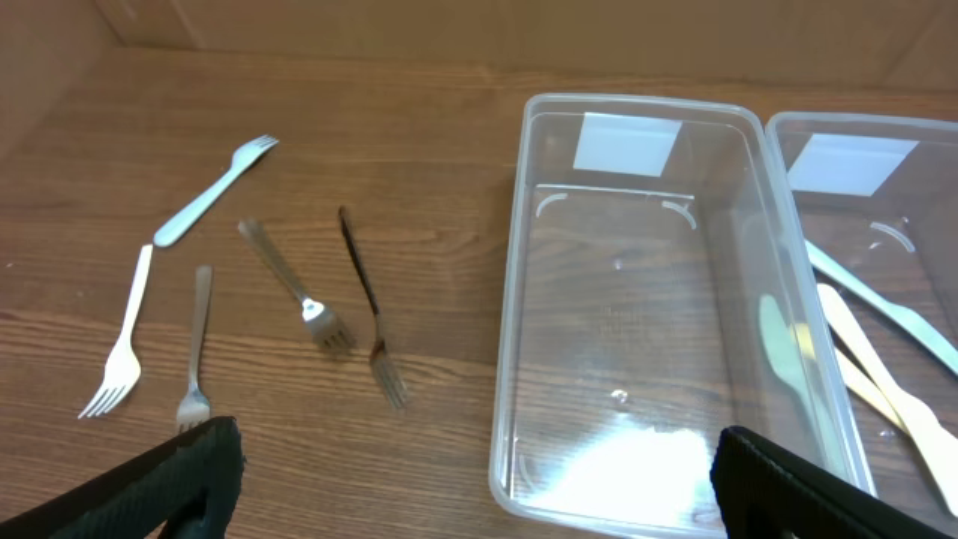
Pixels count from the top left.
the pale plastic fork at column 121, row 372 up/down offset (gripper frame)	Down by 0.163 m.
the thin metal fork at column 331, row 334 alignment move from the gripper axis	Left by 0.120 m / down by 0.146 m.
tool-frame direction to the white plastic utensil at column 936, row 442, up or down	Down.
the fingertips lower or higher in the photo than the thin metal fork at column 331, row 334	Lower.
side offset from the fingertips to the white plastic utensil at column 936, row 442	Right by 0.315 m.
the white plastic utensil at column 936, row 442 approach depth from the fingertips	0.177 m.
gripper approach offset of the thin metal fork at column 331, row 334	0.257 m.
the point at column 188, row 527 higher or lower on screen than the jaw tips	Lower.
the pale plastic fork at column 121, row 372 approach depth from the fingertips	0.230 m.
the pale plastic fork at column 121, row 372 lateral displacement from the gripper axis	Left by 0.279 m.
